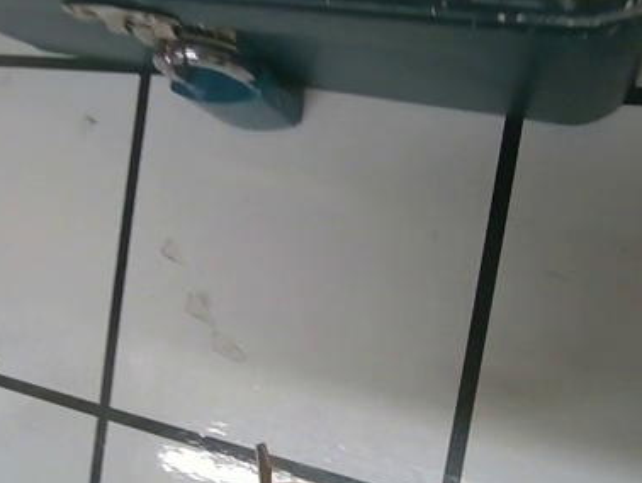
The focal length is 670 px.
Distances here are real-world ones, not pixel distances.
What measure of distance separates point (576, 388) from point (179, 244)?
10.5 cm

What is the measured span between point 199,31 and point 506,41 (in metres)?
0.060

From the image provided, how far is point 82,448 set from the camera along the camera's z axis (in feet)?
0.627

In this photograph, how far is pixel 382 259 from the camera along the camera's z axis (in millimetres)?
165

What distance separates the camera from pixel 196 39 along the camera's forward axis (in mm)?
129

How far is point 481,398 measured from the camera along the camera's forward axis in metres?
0.157

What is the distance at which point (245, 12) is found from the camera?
100 mm

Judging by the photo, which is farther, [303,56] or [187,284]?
[187,284]

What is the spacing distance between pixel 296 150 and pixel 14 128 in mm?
94

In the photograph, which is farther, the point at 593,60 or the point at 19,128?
the point at 19,128

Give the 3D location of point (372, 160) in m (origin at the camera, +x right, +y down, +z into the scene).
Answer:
(0.012, -0.019, 0.167)

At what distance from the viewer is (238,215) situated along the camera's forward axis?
178 mm

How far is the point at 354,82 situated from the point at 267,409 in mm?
85

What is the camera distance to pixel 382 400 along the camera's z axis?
0.164 metres

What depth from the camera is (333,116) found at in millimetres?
170

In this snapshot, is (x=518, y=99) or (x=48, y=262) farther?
(x=48, y=262)

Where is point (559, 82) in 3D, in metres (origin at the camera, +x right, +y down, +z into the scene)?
(0.040, -0.027, 0.119)
